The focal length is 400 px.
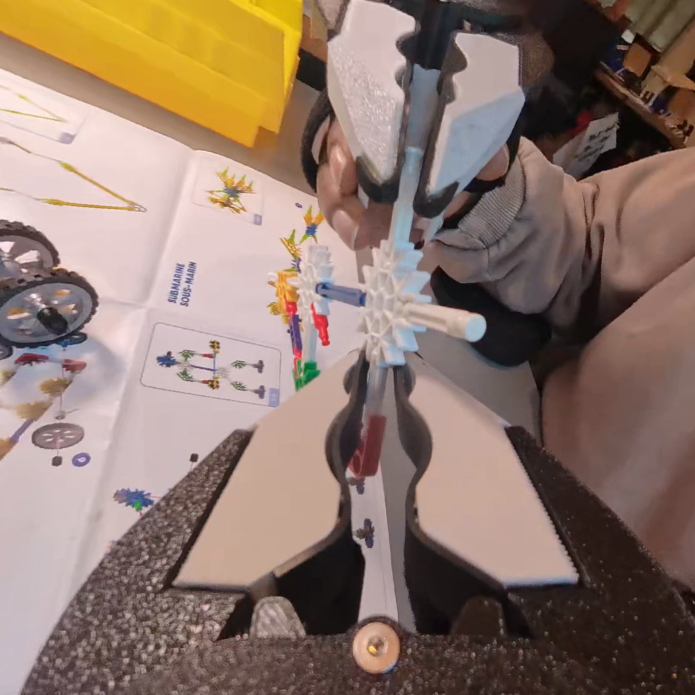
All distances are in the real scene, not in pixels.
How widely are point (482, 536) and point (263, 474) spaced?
46mm

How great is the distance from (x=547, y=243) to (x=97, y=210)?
33.5 centimetres

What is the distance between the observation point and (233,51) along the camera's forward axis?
35.3 cm

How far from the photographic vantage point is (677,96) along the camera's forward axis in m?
3.426

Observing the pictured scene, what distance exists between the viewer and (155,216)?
1.010ft

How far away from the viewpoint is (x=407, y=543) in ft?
0.243

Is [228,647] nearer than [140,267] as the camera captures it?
Yes

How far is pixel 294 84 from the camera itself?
1.816 ft

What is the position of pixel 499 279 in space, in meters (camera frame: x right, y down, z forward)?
(0.140, -0.057, 0.357)

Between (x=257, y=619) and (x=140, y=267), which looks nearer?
(x=257, y=619)

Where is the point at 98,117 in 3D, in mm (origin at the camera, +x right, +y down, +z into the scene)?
(-182, -168, 349)

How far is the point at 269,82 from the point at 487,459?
1.252 ft

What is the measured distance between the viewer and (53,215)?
0.273 meters

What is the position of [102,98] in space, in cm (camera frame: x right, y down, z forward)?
(-18.8, -19.0, 36.7)

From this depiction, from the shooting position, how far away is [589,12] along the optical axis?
8.908ft

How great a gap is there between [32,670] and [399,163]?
0.194 meters

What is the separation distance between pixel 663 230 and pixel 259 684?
1.299ft

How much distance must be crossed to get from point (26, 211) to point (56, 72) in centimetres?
16.5

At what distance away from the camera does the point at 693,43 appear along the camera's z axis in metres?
4.605

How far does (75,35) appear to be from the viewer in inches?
14.17

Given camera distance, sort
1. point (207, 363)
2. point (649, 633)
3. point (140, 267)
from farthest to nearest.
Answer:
point (140, 267)
point (207, 363)
point (649, 633)

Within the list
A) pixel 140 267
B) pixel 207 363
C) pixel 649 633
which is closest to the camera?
pixel 649 633
